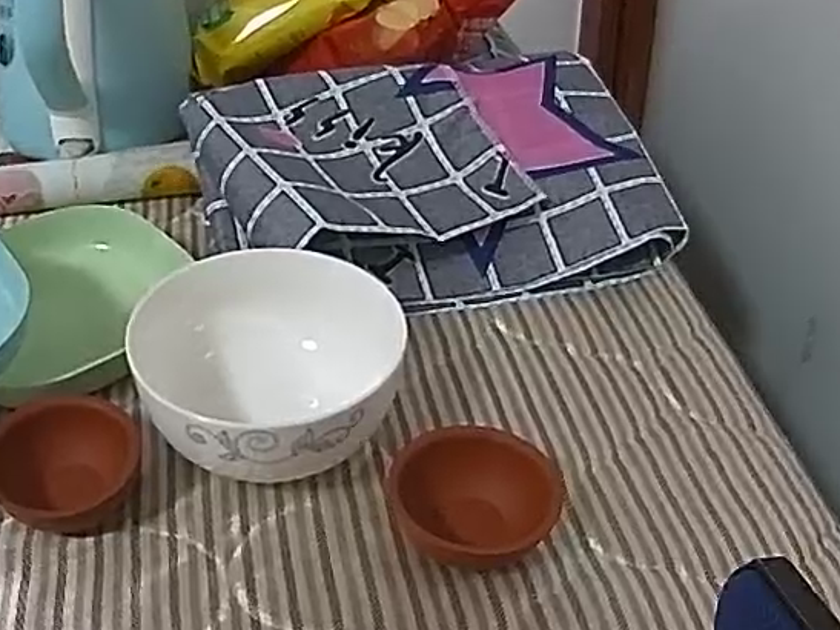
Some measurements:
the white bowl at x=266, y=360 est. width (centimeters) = 11.8
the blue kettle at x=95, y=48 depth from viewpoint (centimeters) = 58.9
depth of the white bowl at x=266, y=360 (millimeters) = 451
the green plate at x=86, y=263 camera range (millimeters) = 541
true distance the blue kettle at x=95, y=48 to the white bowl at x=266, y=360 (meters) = 0.263
